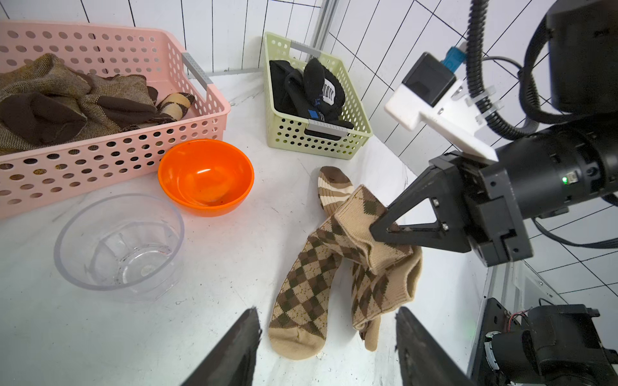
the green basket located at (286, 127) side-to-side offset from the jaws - 59 millimeters to the left
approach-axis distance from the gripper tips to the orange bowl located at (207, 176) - 234 millimeters
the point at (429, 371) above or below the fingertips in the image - below
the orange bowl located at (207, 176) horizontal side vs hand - left
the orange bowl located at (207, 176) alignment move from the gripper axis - 165 millimeters to the left / 34 millimeters down
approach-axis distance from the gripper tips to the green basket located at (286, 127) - 337 millimeters
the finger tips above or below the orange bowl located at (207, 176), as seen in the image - below
